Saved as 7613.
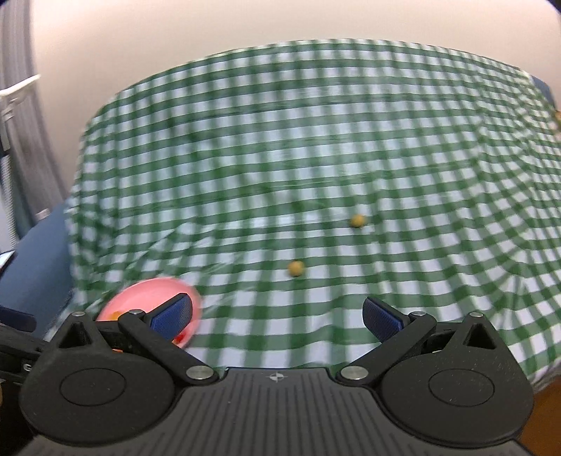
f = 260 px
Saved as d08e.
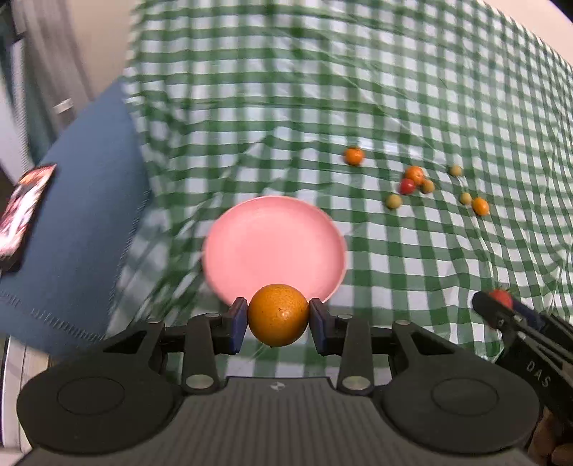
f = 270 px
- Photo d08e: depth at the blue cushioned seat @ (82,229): 26 cm
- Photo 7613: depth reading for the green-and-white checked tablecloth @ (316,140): 64 cm
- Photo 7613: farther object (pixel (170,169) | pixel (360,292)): pixel (170,169)
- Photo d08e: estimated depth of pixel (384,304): 35 cm
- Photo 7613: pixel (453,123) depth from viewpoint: 56 cm
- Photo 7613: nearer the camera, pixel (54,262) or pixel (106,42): pixel (54,262)
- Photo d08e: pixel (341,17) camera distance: 44 cm
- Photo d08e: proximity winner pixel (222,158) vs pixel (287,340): pixel (287,340)
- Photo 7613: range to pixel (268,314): 39 cm
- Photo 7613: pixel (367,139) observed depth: 62 cm
